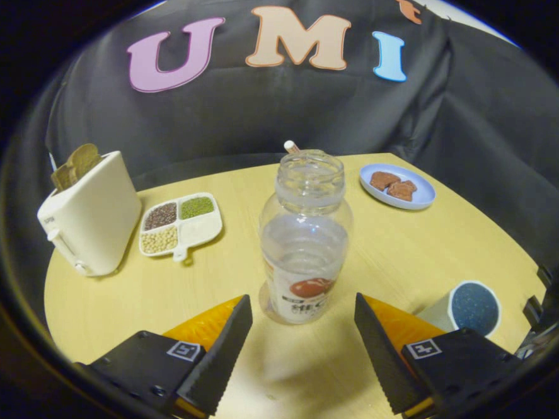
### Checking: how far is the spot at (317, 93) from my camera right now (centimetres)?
54.0

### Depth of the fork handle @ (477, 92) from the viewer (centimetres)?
no fork handle visible

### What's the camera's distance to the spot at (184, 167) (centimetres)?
56.3

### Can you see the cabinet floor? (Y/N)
N

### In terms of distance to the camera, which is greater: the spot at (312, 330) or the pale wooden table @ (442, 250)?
pale wooden table @ (442, 250)

